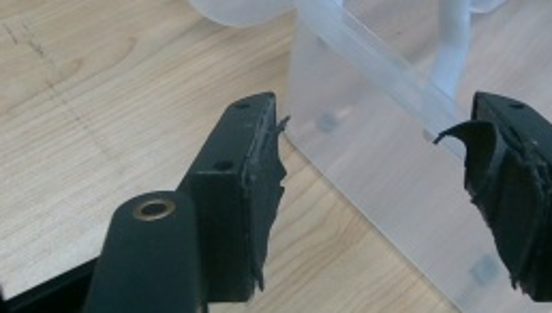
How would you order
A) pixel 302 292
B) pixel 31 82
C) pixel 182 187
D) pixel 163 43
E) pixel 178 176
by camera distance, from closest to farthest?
pixel 182 187, pixel 302 292, pixel 178 176, pixel 31 82, pixel 163 43

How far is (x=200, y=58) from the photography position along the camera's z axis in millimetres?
292

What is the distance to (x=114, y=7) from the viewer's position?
1.007 feet

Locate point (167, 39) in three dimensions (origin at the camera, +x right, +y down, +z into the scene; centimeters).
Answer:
(-6.6, -7.3, 29.7)

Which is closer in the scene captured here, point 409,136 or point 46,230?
point 46,230

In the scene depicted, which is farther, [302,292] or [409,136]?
[409,136]

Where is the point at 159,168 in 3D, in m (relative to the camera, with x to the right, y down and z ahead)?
(-0.059, 0.006, 0.250)

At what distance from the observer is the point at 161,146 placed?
25.6cm

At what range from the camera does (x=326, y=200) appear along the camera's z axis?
0.248 meters

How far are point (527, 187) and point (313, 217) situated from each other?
166mm

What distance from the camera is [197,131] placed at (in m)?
0.264

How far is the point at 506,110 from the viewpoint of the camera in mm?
96

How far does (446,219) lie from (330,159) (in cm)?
7.2

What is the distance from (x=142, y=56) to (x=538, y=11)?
31.6cm

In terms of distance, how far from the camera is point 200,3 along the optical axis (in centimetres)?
31.7

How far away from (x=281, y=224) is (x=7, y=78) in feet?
0.552

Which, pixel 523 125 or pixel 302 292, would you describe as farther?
pixel 302 292

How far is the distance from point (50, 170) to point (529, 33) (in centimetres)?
34.5

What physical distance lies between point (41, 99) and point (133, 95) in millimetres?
46

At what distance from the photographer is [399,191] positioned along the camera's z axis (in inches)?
9.98

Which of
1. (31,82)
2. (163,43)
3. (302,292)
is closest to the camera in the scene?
(302,292)

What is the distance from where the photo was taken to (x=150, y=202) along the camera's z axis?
79mm

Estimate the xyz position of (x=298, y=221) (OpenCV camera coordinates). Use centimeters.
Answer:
(1.2, 3.3, 24.1)
